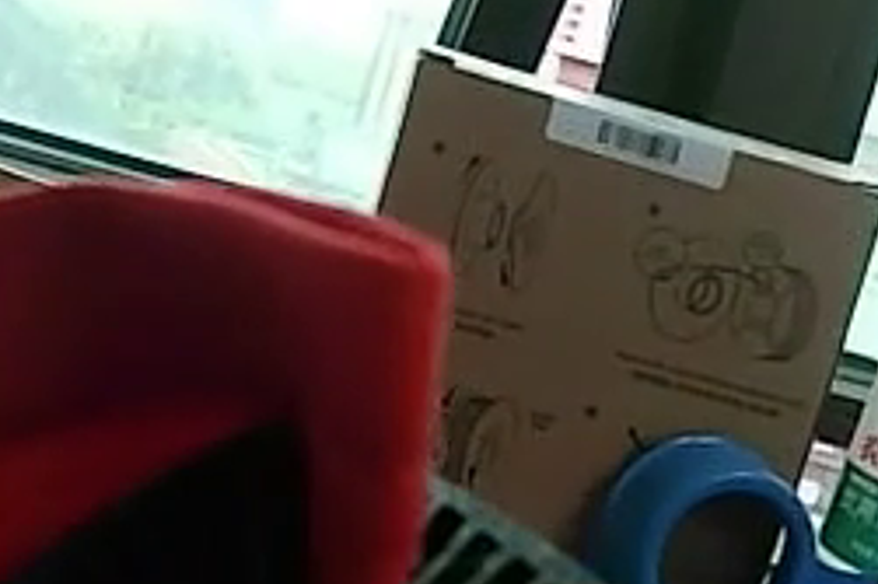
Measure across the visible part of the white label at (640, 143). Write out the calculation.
Actual span ≈ 6.7 cm
Opposite edges: (551, 116), (729, 170)
Span in pixels = √((729 − 551)² + (170 − 116)²) = 186 px
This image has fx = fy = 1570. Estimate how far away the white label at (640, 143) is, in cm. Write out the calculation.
Depth = focal length × actual span ÷ span in pixels = 1570 × 6.7 ÷ 186 = 56.6 cm
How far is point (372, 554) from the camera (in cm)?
11.7
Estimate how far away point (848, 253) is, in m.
0.576
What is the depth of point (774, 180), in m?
0.569
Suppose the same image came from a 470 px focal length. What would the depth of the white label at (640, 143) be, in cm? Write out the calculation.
Depth = focal length × actual span ÷ span in pixels = 470 × 6.7 ÷ 186 = 16.9 cm
